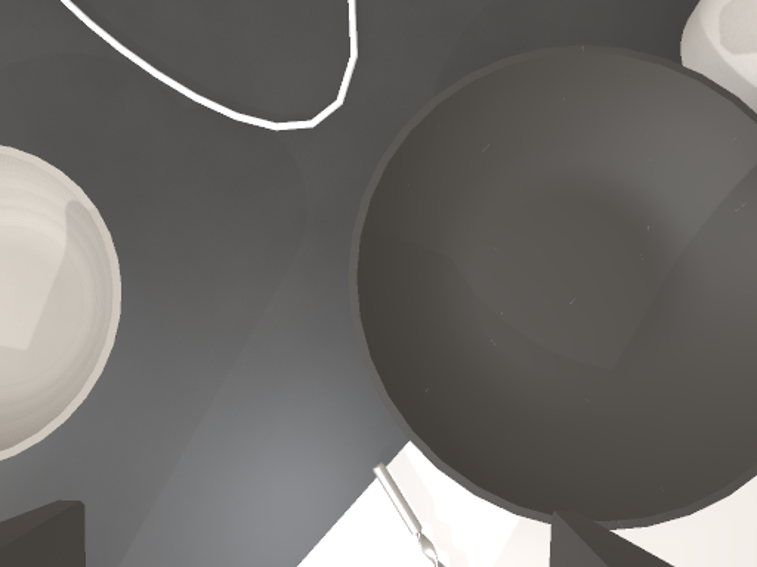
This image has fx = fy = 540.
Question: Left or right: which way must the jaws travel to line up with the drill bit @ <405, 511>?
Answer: right

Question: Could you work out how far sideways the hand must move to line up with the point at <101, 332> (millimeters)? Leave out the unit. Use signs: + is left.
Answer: 95

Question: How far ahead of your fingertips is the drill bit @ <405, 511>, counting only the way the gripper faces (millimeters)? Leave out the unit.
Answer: 103

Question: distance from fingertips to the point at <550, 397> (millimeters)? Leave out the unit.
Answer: 136

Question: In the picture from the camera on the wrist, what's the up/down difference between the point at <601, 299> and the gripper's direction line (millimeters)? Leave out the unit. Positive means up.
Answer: 36

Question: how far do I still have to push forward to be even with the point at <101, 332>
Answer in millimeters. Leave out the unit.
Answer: 107

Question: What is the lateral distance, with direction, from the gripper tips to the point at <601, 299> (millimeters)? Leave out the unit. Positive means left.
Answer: -101

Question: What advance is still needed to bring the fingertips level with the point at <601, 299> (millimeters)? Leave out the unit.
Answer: 117

